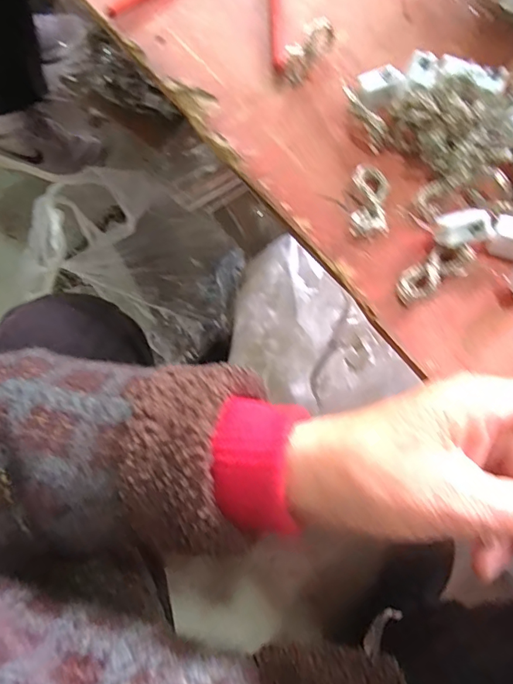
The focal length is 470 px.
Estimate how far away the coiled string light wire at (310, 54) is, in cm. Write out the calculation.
Edge pixels: (329, 21), (282, 78)
Actual size ≈ 4.9 cm
Size in pixels = √((329 - 282)² + (78 - 21)²) = 74 px
Distance = focal length × actual size / size in pixels = 470 × 4.9 / 74 = 31.1 cm
